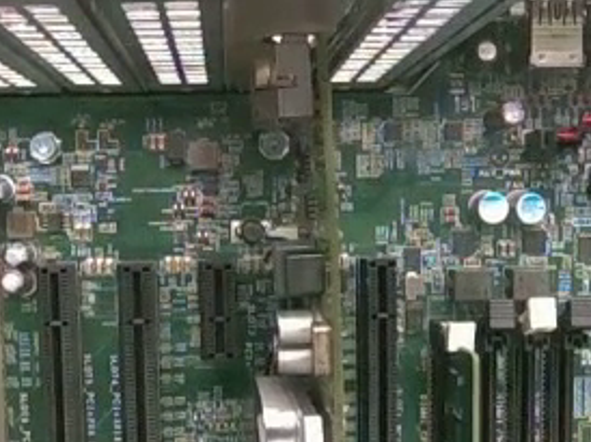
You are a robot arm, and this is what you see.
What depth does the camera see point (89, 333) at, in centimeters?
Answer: Approximately 21.7 cm.
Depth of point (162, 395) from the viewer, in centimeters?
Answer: Approximately 22.0 cm.
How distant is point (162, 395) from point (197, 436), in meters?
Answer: Approximately 0.014 m.
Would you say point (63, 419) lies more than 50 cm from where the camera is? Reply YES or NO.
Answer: NO.
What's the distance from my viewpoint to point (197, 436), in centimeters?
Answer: Approximately 22.0 cm.
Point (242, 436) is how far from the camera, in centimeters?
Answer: Approximately 22.1 cm.
